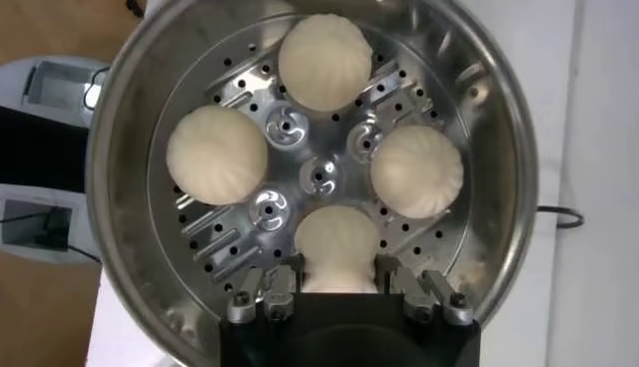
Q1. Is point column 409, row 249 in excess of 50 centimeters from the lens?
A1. no

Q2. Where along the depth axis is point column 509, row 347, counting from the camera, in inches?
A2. About 17.1 inches from the camera.

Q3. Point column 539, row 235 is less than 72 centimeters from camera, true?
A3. yes

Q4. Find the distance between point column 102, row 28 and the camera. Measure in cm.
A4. 108.3 centimeters, roughly.

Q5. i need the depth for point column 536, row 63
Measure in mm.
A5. Its depth is about 466 millimeters.

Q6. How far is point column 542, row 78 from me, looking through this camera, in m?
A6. Estimated at 0.466 meters.

